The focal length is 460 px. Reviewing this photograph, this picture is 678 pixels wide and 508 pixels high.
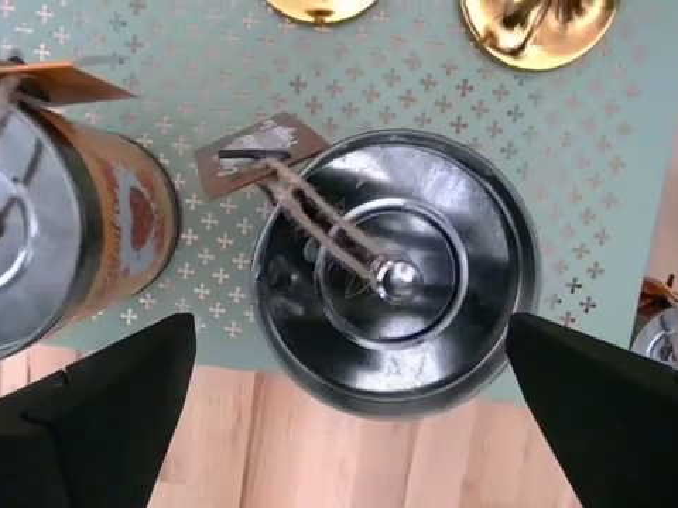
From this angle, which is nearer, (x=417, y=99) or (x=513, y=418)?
(x=417, y=99)

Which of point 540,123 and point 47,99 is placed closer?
point 47,99

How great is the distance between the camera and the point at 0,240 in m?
0.11

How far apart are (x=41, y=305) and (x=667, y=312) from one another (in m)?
0.33

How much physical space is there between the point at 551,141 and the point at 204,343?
0.586 feet

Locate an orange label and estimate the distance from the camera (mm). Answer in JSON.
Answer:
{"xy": [133, 218], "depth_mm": 143}

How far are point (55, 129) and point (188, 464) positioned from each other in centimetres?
33.2

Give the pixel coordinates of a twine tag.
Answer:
(264,147)

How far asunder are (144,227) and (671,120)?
0.22m

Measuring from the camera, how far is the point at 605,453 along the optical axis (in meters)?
0.08

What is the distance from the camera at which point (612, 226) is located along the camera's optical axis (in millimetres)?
209

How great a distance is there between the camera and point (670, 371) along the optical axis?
77 millimetres

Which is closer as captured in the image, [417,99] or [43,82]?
[43,82]

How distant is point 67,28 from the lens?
0.18 m

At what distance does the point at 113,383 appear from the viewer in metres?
0.07

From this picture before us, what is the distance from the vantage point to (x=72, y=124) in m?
0.12

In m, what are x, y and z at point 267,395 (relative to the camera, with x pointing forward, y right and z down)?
(0.364, -0.058, 0.114)

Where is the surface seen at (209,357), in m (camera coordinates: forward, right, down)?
(0.206, -0.060, 0.048)

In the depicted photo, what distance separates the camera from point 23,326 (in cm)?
11.2
